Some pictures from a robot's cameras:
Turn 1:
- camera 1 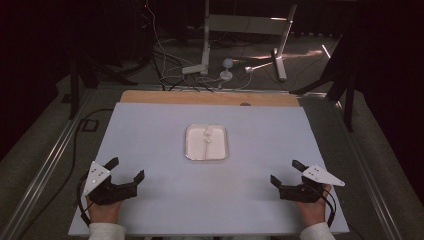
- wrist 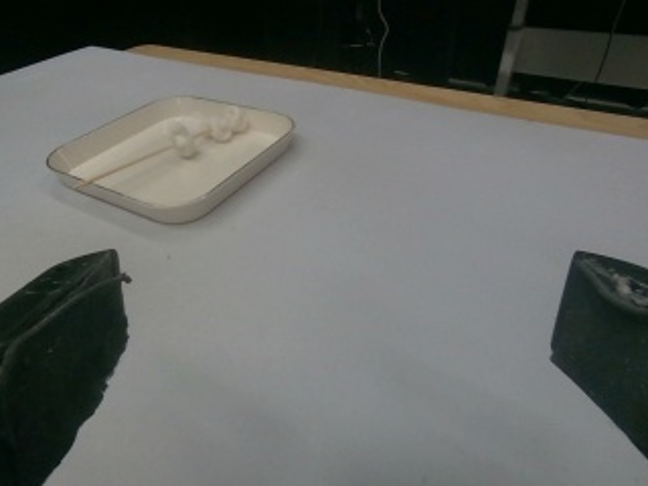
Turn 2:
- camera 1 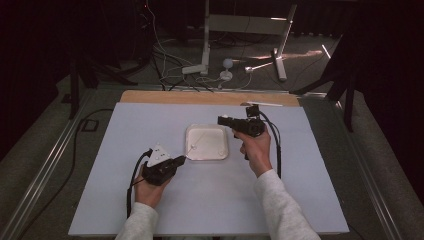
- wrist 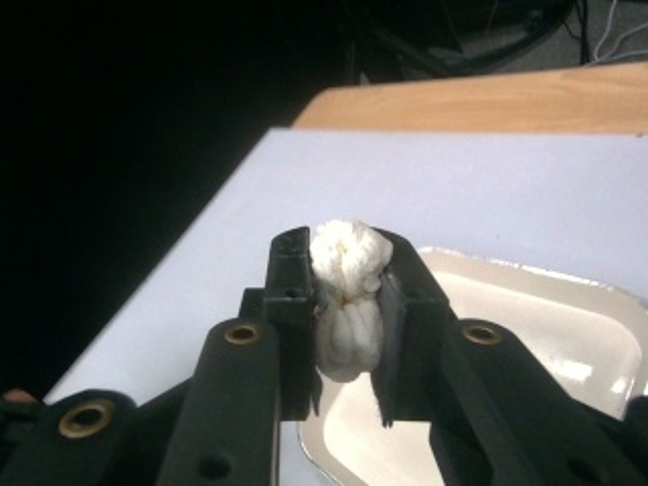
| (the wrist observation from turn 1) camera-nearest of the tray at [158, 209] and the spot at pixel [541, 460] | the spot at pixel [541, 460] |
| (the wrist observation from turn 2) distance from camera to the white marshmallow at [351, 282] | 91 mm |
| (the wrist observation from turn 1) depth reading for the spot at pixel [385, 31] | 1750 mm |
